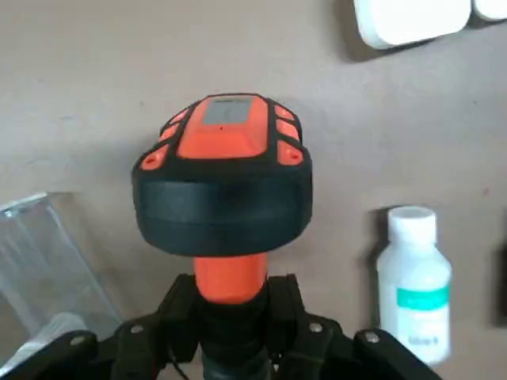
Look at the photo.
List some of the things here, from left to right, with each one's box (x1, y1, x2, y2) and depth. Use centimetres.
1. clear plastic container: [0, 194, 120, 367]; 24.5 cm
2. white plastic container: [354, 0, 471, 49]; 16.6 cm
3. white plastic bottle: [377, 207, 452, 364]; 19.3 cm

